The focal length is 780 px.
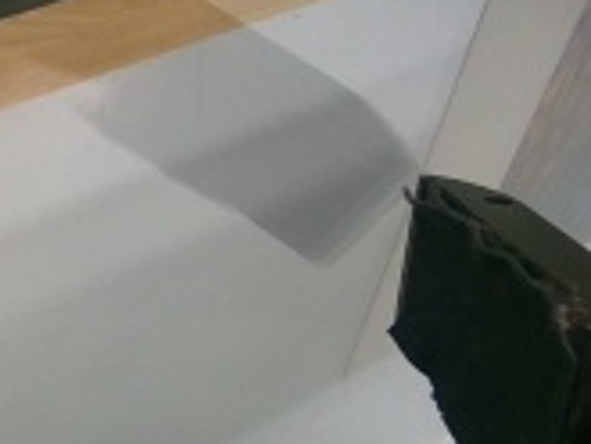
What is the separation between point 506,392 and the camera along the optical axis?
83 millimetres

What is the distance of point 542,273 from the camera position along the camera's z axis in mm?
81

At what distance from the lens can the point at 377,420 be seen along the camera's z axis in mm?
206

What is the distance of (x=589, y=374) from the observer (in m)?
0.077

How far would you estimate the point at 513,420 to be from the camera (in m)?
0.083
